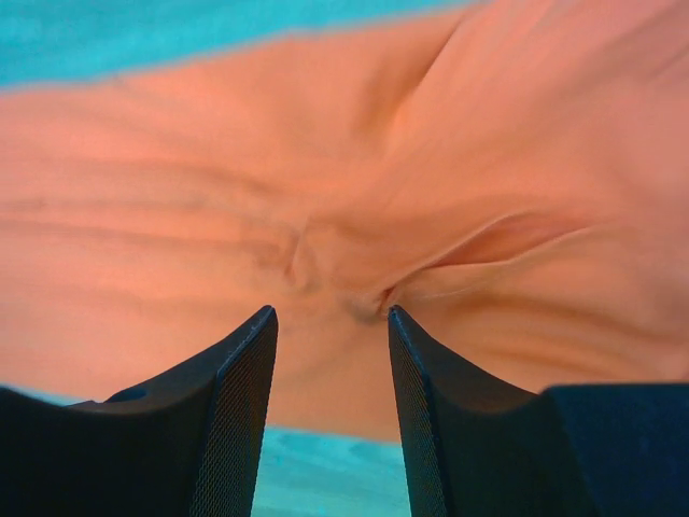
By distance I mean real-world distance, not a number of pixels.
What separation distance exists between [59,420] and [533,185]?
0.199 metres

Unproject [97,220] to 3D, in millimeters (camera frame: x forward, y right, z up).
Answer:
(279, -166, 27)

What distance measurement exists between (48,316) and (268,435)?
0.185m

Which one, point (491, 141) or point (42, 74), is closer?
point (491, 141)

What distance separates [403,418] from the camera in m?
0.115

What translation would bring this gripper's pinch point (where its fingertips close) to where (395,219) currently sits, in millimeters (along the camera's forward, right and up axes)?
(68, 31, 41)

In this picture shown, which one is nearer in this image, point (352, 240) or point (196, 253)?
point (352, 240)

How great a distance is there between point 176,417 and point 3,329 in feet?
1.127

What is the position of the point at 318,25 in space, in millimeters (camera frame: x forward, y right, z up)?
(222, -16, 125)

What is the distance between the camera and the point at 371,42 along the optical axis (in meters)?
0.213

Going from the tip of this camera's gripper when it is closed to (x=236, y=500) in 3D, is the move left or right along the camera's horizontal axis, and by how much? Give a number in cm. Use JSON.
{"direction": "left", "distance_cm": 1.9}

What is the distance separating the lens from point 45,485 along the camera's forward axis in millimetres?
42

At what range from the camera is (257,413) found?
0.118 m

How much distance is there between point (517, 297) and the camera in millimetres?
201

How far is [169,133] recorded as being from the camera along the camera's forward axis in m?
0.256

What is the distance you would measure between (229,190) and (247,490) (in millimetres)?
176

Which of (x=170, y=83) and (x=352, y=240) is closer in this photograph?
(x=352, y=240)

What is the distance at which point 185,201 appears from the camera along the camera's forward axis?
10.07 inches

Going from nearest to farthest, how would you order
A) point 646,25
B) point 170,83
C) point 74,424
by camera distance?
point 74,424
point 646,25
point 170,83

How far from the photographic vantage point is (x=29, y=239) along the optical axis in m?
0.300

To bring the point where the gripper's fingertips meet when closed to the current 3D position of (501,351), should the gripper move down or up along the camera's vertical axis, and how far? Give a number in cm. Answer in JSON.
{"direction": "down", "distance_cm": 2.5}

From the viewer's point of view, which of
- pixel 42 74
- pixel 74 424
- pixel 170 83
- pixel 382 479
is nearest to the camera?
pixel 74 424

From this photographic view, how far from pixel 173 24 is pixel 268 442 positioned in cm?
25.6

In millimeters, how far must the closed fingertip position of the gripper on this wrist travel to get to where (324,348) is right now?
91

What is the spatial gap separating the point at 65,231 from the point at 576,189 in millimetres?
315

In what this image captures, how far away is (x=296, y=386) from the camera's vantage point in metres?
0.243

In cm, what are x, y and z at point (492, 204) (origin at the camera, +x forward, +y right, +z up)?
(20.2, 6.9, 2.7)
